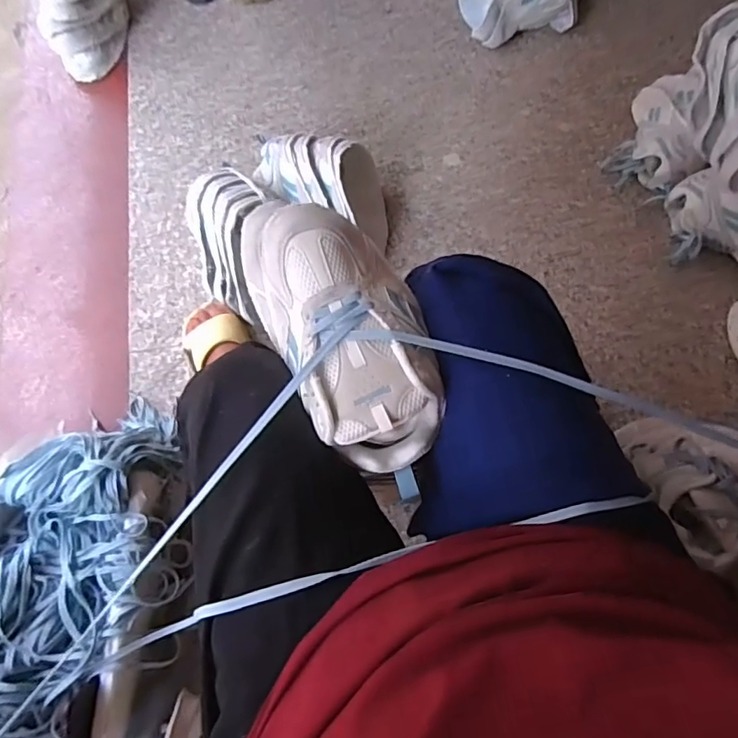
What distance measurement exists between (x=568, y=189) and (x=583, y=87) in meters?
0.259

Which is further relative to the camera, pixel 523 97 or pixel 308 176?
pixel 523 97

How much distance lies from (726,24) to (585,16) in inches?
15.49

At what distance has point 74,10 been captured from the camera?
1087 millimetres

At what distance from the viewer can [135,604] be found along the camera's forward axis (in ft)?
2.154

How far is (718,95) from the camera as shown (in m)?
0.844

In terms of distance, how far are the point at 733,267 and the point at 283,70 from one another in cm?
95.7

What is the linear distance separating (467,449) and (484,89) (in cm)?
95.4

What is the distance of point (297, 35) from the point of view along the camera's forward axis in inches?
46.20

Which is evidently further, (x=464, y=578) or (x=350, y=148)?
(x=350, y=148)

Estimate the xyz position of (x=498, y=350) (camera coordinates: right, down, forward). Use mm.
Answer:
(109, -15, 438)

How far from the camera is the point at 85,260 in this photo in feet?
3.308

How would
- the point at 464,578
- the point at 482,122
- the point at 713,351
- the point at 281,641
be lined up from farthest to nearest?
the point at 482,122
the point at 713,351
the point at 281,641
the point at 464,578

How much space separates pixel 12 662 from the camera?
24.20 inches

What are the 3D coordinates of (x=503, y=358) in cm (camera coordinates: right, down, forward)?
(11.2, -0.8, 43.3)

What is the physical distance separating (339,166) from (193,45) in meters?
0.545

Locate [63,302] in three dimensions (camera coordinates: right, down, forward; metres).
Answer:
(-0.526, -0.114, 0.980)

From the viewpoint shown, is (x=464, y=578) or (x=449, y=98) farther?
(x=449, y=98)

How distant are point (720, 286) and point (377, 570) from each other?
2.926ft

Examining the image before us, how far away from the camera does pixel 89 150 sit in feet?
3.613

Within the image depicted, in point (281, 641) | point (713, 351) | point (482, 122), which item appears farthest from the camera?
point (482, 122)

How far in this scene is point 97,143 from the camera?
1108 mm

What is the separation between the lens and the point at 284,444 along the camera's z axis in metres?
0.420
